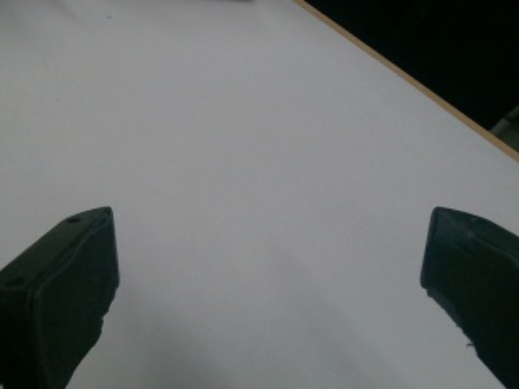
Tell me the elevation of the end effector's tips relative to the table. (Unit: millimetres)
55 mm
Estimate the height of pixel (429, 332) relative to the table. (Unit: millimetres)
0 mm
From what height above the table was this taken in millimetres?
132 mm
